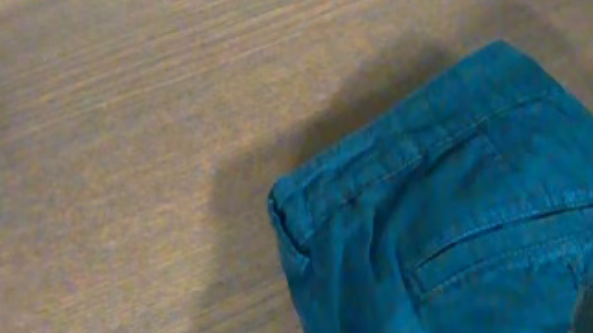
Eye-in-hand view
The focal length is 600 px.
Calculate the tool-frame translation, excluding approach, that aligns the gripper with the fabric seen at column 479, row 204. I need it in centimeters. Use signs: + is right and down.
10, 10
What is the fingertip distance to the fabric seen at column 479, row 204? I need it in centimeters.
22
